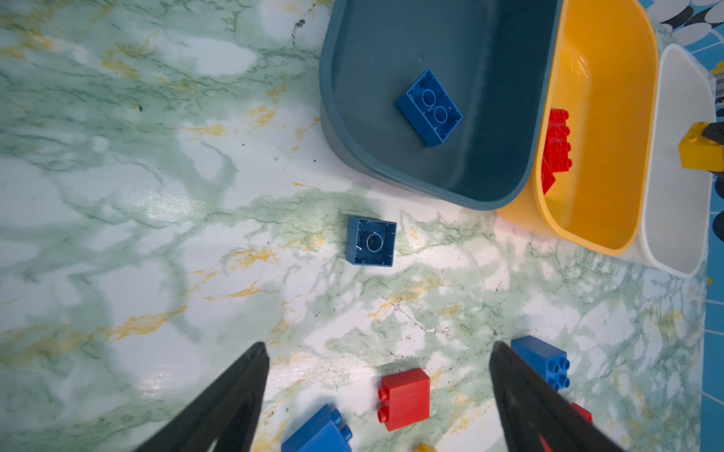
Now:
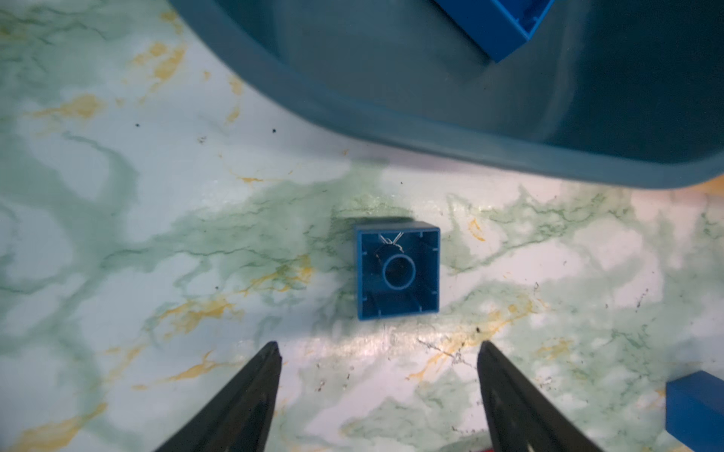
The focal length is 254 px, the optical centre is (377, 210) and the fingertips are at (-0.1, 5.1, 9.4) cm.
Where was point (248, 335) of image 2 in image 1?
[280, 275]
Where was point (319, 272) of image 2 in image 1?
[327, 243]
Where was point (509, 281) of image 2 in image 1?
[429, 264]
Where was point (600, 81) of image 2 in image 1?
[475, 166]
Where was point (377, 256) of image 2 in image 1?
[363, 233]
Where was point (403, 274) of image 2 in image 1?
[376, 244]
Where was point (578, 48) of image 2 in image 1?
[468, 148]
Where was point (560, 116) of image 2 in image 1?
[458, 179]
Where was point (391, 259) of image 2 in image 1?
[371, 235]
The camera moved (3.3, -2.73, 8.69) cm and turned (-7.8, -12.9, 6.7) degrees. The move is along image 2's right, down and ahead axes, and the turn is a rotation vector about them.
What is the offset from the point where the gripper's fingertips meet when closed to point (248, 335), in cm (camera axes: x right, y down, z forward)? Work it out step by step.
Match in image 1: (280, 275)
Lens distortion: small
Corrected for the turn = (280, 275) rotated by (7.8, 12.9, -6.7) degrees = (348, 243)
Disparity in x = 348 - 248 = 100 px
Pixels from centre = 348 - 377 = -29 px
Depth = (focal length * move right - pixels from centre * move ahead) / disparity = (254 * 3.3 - (-29) * 8.69) / 100 = (838.2 - (-252.01)) / 100 = 1090.21 / 100 = 10.9 cm
Right of the camera: about -5.6 cm
Down from the camera: about 5.1 cm
Offset = (right, down, depth) - fingertips = (-5.6, 5.1, 10.9) - (-0.1, 5.1, 9.4) = (-5.5, 0.0, 1.5) cm
Would the fingertips close on that exact spot? no
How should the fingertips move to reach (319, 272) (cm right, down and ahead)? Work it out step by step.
Match in image 1: (327, 243)
Lens distortion: small
Corrected for the turn = (327, 243) rotated by (7.8, 12.9, -6.7) degrees = (387, 210)
Disparity in x = 387 - 319 = 68 px
Pixels from centre = 387 - 377 = 10 px
Depth = (focal length * move right - pixels from centre * move ahead) / disparity = (254 * 3.3 - 10 * 8.69) / 68 = (838.2 - 86.9) / 68 = 751.3 / 68 = 11.0 cm
Right of the camera: about -2.5 cm
Down from the camera: about 2.5 cm
Offset = (right, down, depth) - fingertips = (-2.5, 2.5, 11.0) - (-0.1, 5.1, 9.4) = (-2.4, -2.6, 1.6) cm
Would the fingertips close on that exact spot? no
